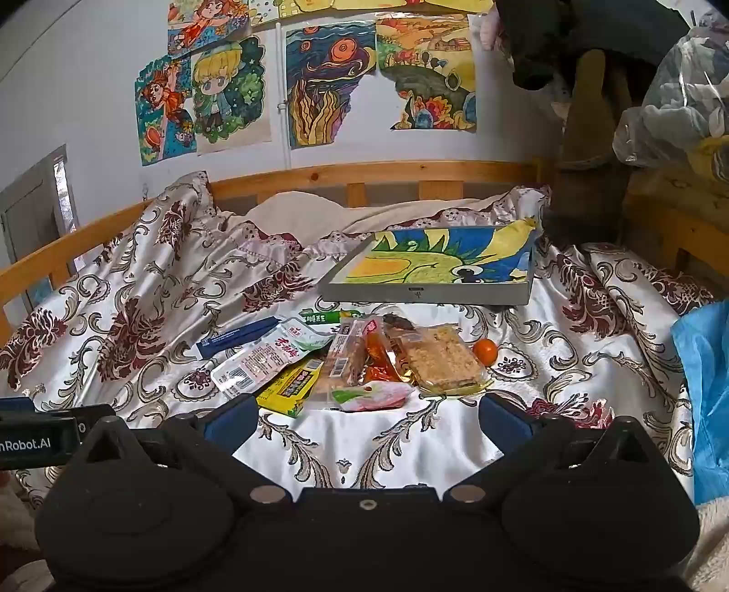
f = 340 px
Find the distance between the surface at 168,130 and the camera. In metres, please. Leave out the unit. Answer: 0.848
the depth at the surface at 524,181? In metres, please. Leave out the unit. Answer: 0.797
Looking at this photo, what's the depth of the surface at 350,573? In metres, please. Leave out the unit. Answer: 0.038
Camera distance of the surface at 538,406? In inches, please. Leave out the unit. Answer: 11.8
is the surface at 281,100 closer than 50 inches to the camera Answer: yes
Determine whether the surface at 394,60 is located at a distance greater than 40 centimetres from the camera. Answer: yes
